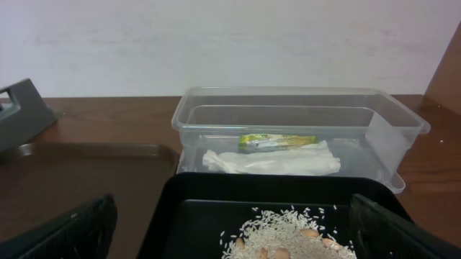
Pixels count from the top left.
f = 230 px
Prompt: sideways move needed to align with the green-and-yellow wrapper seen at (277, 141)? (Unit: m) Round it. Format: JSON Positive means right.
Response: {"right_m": 0.08}

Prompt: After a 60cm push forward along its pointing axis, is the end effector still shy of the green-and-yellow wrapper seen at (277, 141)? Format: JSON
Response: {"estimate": false}

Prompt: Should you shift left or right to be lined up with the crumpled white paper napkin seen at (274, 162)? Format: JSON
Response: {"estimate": "right"}

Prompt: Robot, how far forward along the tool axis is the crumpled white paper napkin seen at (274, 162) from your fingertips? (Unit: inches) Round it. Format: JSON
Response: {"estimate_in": 9}

